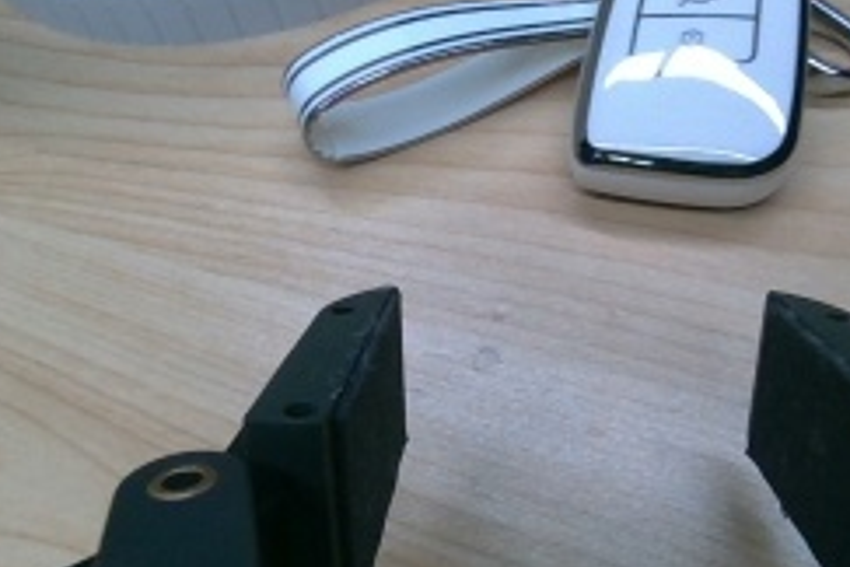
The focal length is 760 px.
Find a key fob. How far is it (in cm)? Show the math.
Position in the image: (694, 64)
Opposite edges: (592, 42), (801, 59)
Apparent size = √((801 - 592)² + (59 - 42)²) = 210 px
Actual size ≈ 3.8 cm
Distance from the camera = focal length × actual size / apparent size = 760 × 3.8 / 210 = 13.8 cm
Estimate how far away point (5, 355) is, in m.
0.14
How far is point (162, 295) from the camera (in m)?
0.14
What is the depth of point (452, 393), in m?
0.13
